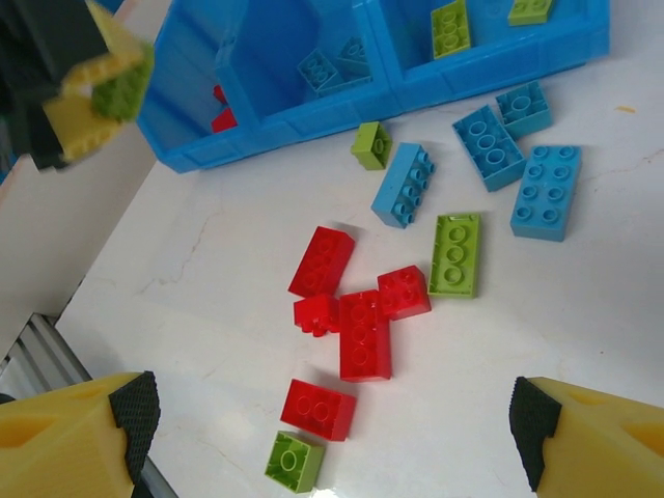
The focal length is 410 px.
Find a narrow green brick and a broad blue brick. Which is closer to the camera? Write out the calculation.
Narrow green brick: at (452, 279), depth ~ 29.2 cm
Broad blue brick: at (541, 215), depth ~ 26.4 cm
Compare the depths: 26.4 < 29.2
Closer to the camera: broad blue brick
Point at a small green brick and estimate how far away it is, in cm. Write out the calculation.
Pixel: (371, 145)
Endpoints: (365, 168), (378, 123)
Apparent size = sqrt((378 - 365)**2 + (168 - 123)**2) = 47 px
Actual size ~ 4.1 cm
Depth = focal length * actual size / apparent size = 410 * 4.1 / 47 = 35.8 cm
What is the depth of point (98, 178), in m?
0.64
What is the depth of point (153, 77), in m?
0.48
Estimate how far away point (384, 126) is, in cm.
39.8
